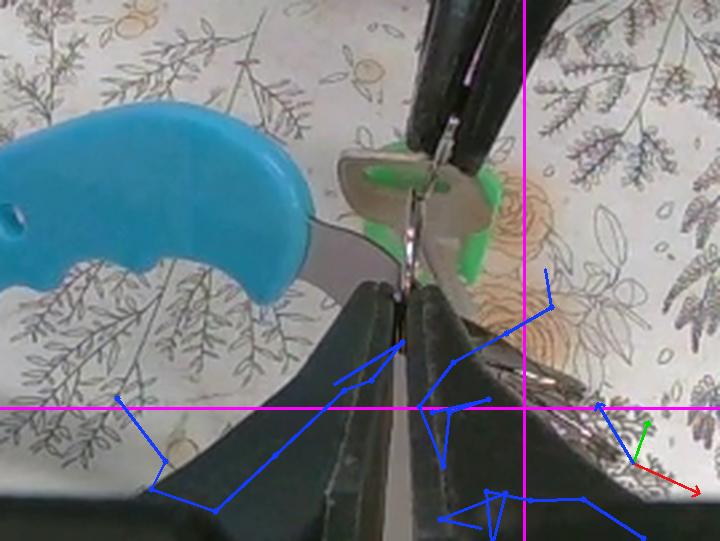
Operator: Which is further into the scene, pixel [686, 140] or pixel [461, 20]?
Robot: Pixel [686, 140] is the more distant one.
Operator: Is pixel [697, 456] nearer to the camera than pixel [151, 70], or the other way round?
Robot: Pixel [697, 456].
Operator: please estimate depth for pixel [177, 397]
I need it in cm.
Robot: It's roughly 27.3 cm from the lens.
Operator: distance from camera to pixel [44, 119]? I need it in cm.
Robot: I'd say 31.0 cm.
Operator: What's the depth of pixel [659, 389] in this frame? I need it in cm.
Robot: Its depth is about 28.1 cm.
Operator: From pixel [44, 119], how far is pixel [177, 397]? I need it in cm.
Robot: About 9.7 cm apart.
